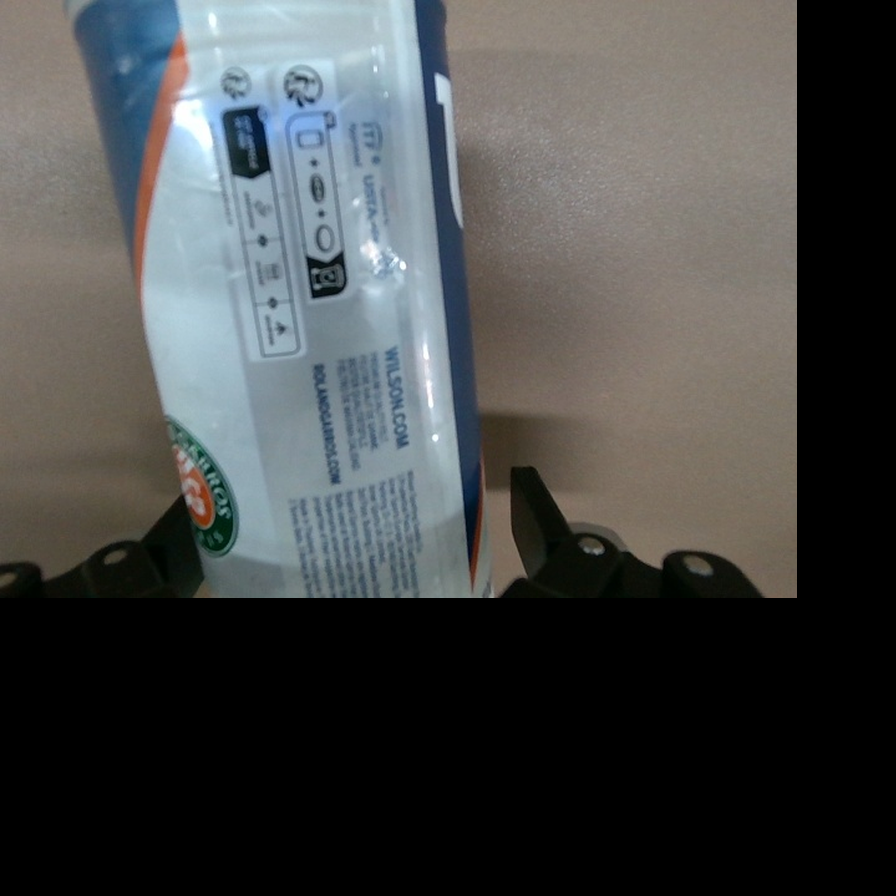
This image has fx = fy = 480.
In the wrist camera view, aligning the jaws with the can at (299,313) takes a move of 0.7cm to the left and 6.7cm up.
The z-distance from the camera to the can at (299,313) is 8.2cm.
